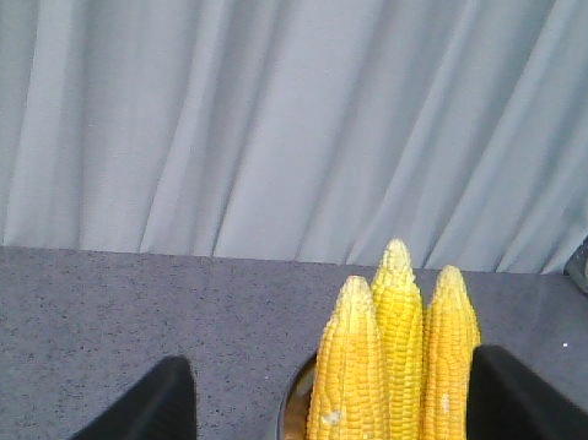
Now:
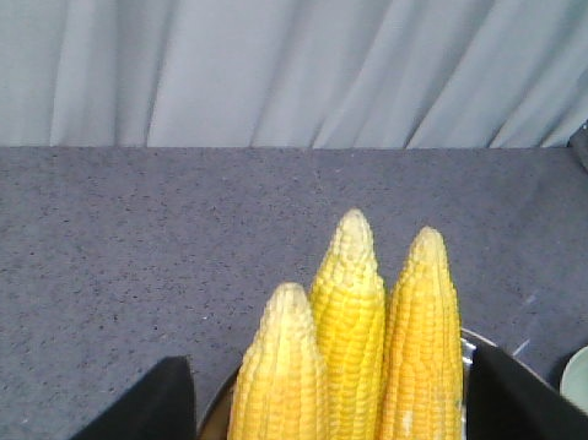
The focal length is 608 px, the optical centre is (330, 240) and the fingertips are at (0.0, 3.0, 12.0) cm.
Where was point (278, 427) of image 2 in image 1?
[352, 368]
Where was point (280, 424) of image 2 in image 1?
[354, 367]
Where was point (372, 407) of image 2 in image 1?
[417, 389]
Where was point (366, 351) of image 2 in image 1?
[410, 336]
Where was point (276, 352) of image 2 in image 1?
[349, 319]
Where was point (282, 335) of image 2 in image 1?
[352, 307]
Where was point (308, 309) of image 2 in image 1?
[369, 294]
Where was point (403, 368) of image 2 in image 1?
[438, 362]
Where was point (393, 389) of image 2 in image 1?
[432, 379]
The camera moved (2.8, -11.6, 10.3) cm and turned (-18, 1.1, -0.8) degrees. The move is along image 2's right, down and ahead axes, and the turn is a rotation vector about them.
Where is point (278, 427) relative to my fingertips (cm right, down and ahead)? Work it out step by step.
In image 1: (352, 368)
Lens distortion: small
Corrected for the turn = (352, 368) rotated by (18, -1.1, 0.8) degrees = (340, 175)
Parallax in y = 175 - 427 = -252 px
Pixels from centre = 175 - 240 = -65 px
Depth = (focal length * move down - pixels from centre * move ahead) / parallax = (608 * (-11.6) - (-65) * 10.3) / (-252) = (-7052.8 - (-669.5)) / (-252) = -6383.3 / (-252) = 25.3 cm
Right of the camera = (x - centre x) * depth / focal length = (278 - 330) * 25.3 / 608 = -2.2 cm
Down from the camera = (y - centre y) * depth / focal length = (427 - 240) * 25.3 / 608 = 7.8 cm
From the fingertips = (right, down, depth) - fingertips = (-2.2, 7.8, 25.3) - (0.0, 3.0, 12.0) = (-2.2, 4.8, 13.3) cm
If I closed now, would that point be between the fingertips? no
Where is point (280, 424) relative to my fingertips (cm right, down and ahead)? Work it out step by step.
In image 1: (354, 367)
Lens distortion: small
Corrected for the turn = (354, 367) rotated by (18, -1.1, 0.8) degrees = (342, 174)
Parallax in y = 174 - 424 = -250 px
Pixels from centre = 174 - 240 = -66 px
Depth = (focal length * move down - pixels from centre * move ahead) / parallax = (608 * (-11.6) - (-66) * 10.3) / (-250) = (-7052.8 - (-679.8)) / (-250) = -6373 / (-250) = 25.5 cm
Right of the camera = (x - centre x) * depth / focal length = (280 - 330) * 25.5 / 608 = -2.1 cm
Down from the camera = (y - centre y) * depth / focal length = (424 - 240) * 25.5 / 608 = 7.7 cm
From the fingertips = (right, down, depth) - fingertips = (-2.1, 7.7, 25.5) - (0.0, 3.0, 12.0) = (-2.1, 4.7, 13.5) cm
If I closed now, would that point be between the fingertips? no
